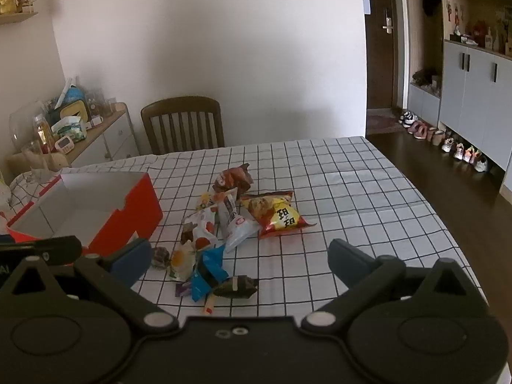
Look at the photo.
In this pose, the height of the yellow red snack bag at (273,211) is 6.2 cm.
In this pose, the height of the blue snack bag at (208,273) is 4.7 cm.
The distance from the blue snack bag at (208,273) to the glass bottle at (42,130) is 88.1 cm.
